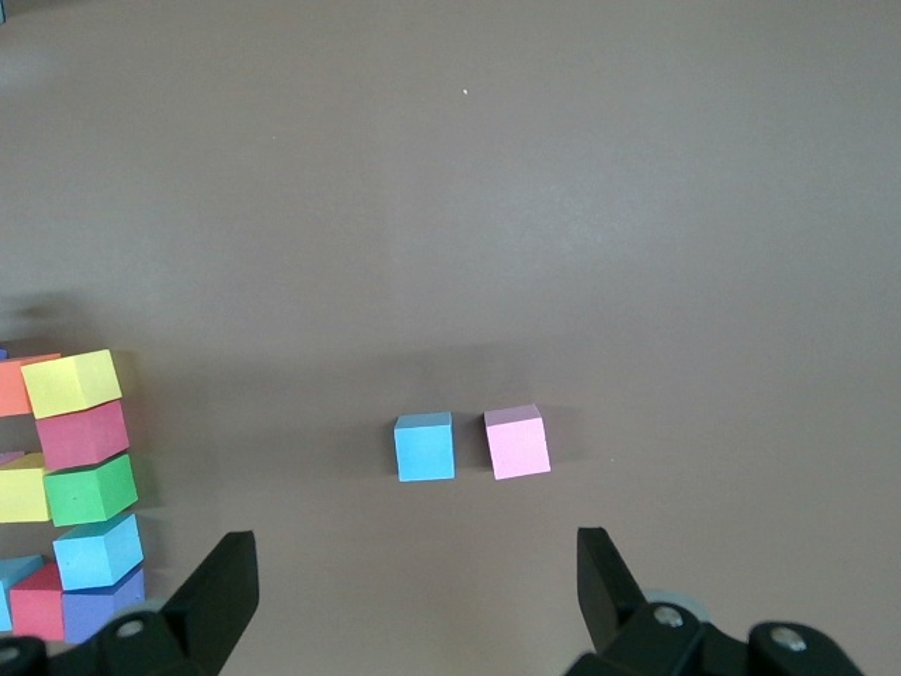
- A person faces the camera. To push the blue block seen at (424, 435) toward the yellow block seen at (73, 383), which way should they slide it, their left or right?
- right
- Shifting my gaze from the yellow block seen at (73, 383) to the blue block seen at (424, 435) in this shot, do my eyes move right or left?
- right
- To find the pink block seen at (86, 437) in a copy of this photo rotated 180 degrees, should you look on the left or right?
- right
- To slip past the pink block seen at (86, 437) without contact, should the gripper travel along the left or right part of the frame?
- right
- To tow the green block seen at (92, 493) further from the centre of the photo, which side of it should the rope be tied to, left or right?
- left
